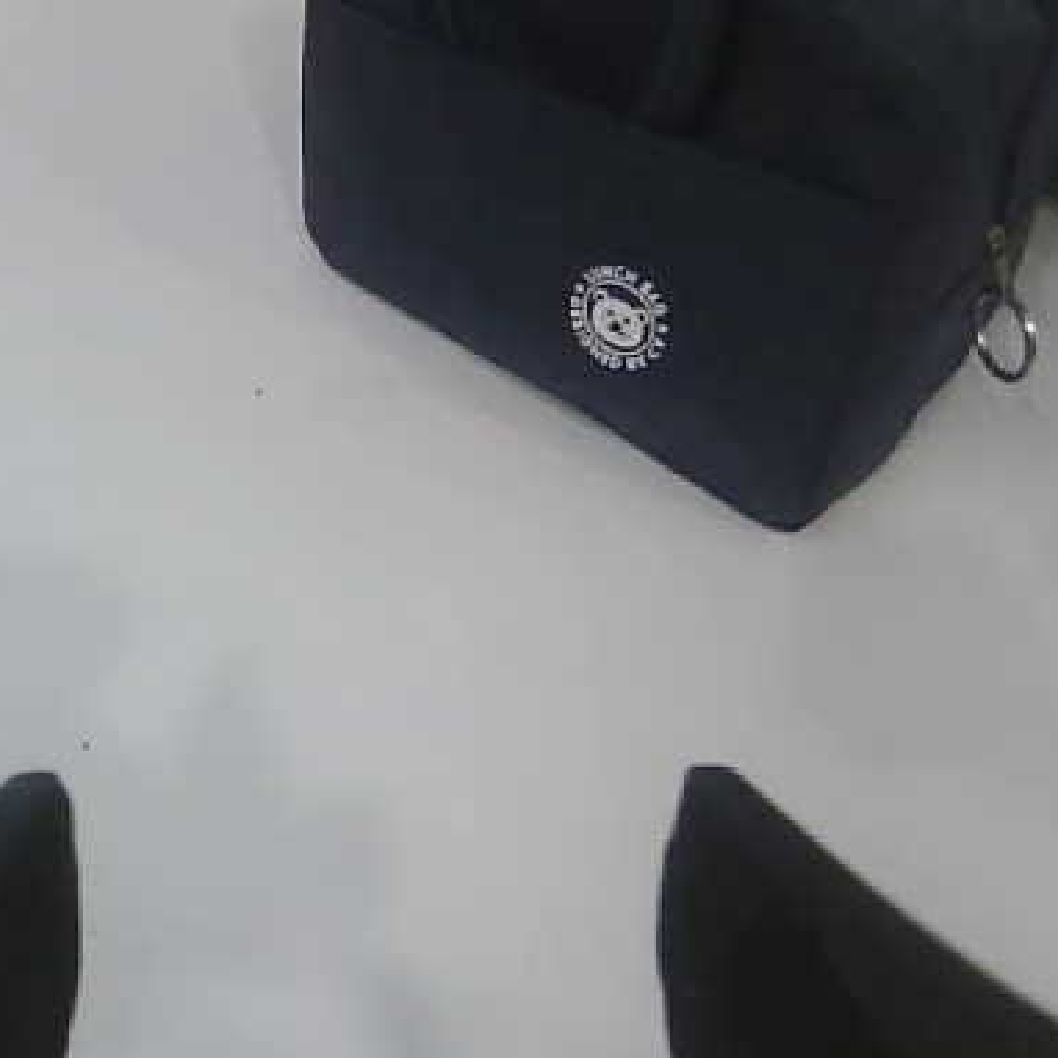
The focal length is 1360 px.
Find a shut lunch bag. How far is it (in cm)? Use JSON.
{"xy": [702, 139], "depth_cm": 36.3}
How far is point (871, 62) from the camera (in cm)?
32.2
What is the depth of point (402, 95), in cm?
42.4
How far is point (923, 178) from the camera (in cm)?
33.4
